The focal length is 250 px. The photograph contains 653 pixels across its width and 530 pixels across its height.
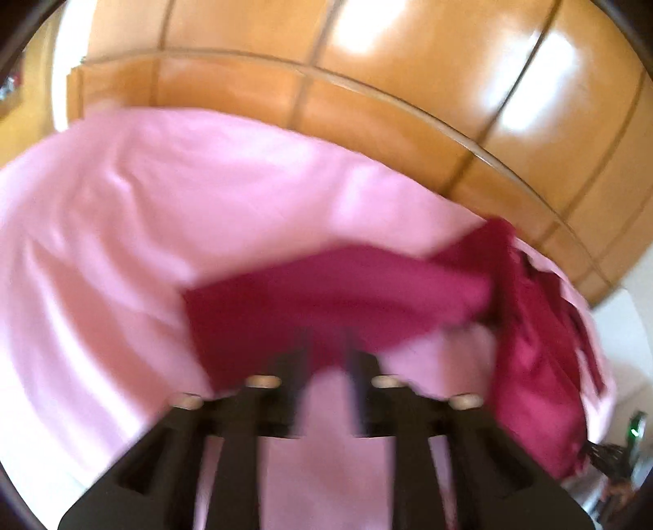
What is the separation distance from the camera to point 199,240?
21.4 cm

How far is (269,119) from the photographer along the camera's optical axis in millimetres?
477

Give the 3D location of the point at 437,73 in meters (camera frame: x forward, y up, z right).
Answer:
(0.350, 0.397, 0.225)

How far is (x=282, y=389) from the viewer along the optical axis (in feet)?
0.25

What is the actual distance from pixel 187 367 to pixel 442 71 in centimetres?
60.6

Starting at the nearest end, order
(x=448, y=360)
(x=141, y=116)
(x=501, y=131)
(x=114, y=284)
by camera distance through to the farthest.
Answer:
1. (x=114, y=284)
2. (x=448, y=360)
3. (x=141, y=116)
4. (x=501, y=131)

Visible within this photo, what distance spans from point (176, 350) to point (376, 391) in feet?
0.48

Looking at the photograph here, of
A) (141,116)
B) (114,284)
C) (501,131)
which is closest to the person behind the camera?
(114,284)

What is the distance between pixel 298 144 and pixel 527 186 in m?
0.59

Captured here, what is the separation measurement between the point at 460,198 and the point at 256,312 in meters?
0.58

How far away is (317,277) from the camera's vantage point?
0.20 m

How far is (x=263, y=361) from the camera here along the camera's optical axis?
0.539 feet

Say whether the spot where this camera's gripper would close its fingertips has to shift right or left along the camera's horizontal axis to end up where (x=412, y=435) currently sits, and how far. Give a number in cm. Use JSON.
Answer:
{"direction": "right", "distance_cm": 2.3}

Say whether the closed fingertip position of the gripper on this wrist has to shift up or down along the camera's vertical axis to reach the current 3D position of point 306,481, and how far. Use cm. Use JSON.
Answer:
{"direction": "down", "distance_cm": 10.7}

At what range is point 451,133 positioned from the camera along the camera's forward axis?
444 mm

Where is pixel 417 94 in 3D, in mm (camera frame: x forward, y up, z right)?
(396, 361, 187)

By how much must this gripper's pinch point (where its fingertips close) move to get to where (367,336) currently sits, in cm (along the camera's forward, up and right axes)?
(5.8, -1.7, 3.2)

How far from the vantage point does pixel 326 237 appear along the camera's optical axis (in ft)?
0.90

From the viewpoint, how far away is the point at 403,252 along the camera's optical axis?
0.31 meters

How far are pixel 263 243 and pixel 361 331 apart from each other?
0.412 feet

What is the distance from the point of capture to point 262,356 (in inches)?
6.54

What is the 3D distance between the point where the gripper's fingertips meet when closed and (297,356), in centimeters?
4.0

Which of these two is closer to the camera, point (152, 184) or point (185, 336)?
point (185, 336)

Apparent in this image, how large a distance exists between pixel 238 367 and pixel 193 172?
25.0 cm

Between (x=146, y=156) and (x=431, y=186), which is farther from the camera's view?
(x=431, y=186)

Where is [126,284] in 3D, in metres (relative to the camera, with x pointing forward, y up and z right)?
(0.161, -0.012, -0.167)

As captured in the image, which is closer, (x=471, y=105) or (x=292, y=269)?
(x=292, y=269)
